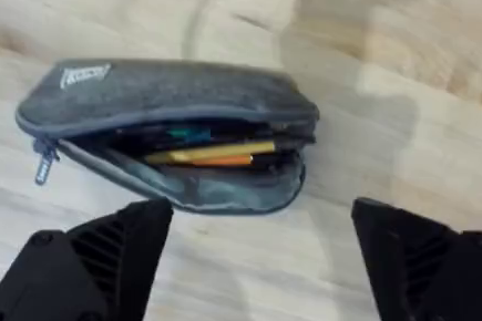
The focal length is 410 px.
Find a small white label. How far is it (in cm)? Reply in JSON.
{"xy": [75, 75], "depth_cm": 31.6}
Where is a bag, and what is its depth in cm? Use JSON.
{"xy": [103, 103], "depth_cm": 28.0}
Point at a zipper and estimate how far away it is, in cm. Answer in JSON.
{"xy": [44, 145], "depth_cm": 29.4}
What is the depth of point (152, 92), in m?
0.279
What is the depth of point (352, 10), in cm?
33.3
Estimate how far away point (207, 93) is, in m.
0.277
